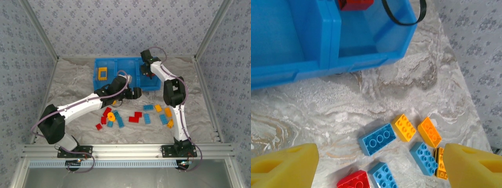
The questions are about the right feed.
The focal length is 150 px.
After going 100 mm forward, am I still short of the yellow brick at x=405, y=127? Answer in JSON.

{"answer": true}

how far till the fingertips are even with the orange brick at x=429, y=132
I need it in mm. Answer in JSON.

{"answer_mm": 200}

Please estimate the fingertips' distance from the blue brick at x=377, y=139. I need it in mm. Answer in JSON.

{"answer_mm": 177}

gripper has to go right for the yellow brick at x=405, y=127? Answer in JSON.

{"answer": true}

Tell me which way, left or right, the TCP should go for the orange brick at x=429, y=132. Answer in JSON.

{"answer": "right"}

